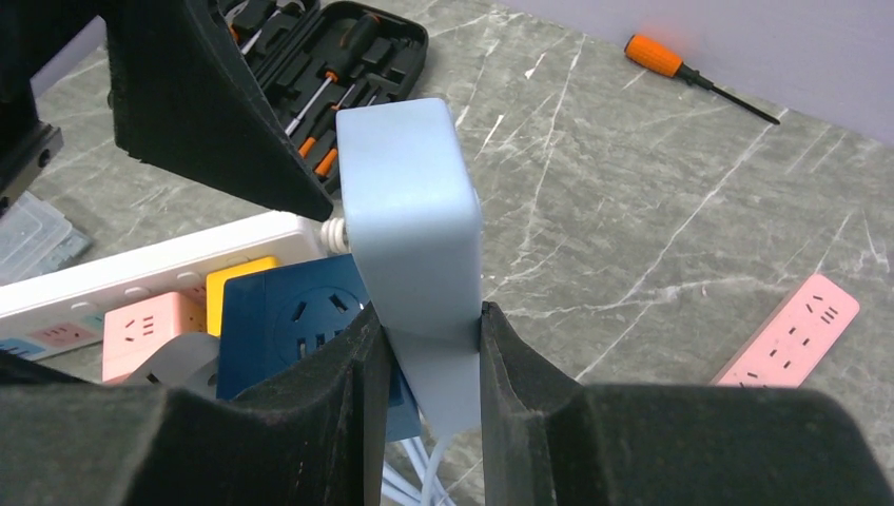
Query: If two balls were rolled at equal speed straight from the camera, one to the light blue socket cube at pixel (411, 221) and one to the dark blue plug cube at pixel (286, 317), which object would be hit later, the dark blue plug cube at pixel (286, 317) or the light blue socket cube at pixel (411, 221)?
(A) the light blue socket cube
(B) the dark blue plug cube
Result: B
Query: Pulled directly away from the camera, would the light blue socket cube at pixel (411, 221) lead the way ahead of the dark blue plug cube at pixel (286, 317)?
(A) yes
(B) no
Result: B
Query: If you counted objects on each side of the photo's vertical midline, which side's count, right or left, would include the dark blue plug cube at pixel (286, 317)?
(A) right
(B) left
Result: B
